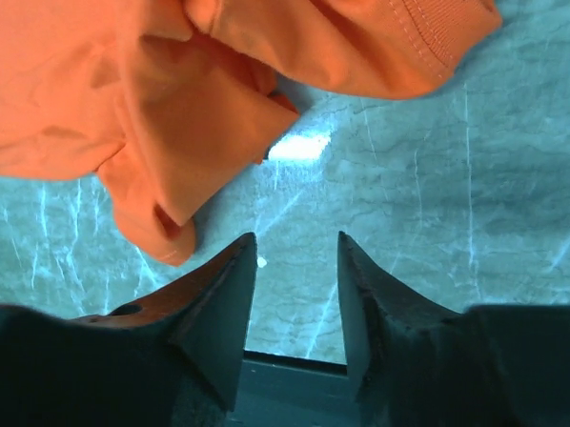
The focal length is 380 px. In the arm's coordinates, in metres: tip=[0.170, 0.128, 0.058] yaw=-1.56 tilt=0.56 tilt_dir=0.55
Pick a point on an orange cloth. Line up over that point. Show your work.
Orange cloth: pixel (136, 76)
Going straight down, the gripper lands at: (329, 196)
Offset right in the image ≈ -0.043 m
Offset up in the image ≈ 0.065 m
Image right, in the arm's axes = (cos(yaw), sin(yaw)) = (cos(-1.56), sin(-1.56)) = (0.011, -1.000)
Image up, in the arm's axes = (-sin(yaw), cos(yaw)) = (1.000, 0.011)
Move = offset right * image right + offset up * image up = -0.043 * (0.011, -1.000) + 0.065 * (1.000, 0.011) = (0.065, 0.044) m
Target = tip + move = (0.170, 0.128) + (0.065, 0.044) = (0.235, 0.172) m
Length of the move = sqrt(0.065^2 + 0.044^2) = 0.078 m
Lined up before moving (within 0.02 m)? 0.078 >= 0.02, so no
